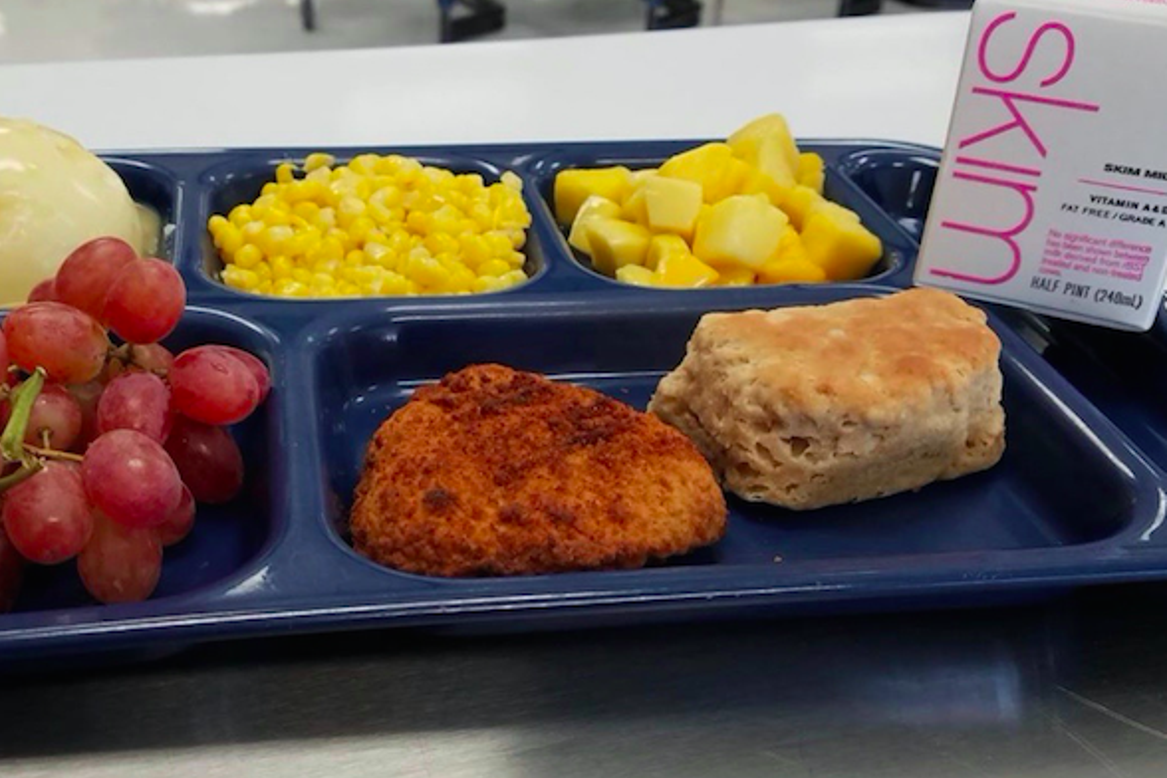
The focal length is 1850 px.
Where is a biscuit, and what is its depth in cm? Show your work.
Pixel: (840, 395)
Opposite edges: (649, 407), (999, 388)
Span in pixels = √((999 − 649)² + (407 − 388)²) = 351 px
Physical span ≈ 8.2 cm
Depth = focal length × physical span ÷ span in pixels = 1850 × 8.2 ÷ 351 = 43.2 cm
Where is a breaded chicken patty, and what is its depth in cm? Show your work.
Pixel: (526, 483)
Opposite edges: (364, 475), (717, 487)
Span in pixels = √((717 − 364)² + (487 − 475)²) = 353 px
Physical span ≈ 7.8 cm
Depth = focal length × physical span ÷ span in pixels = 1850 × 7.8 ÷ 353 = 40.9 cm
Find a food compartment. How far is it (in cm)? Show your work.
Pixel: (757, 540)
Opposite edges: (322, 368), (1144, 517)
Span in pixels = √((1144 − 322)² + (517 − 368)²) = 835 px
Physical span ≈ 20.5 cm
Depth = focal length × physical span ÷ span in pixels = 1850 × 20.5 ÷ 835 = 45.4 cm
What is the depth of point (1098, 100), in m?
0.444
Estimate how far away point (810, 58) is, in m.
0.701
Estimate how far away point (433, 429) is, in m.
0.424
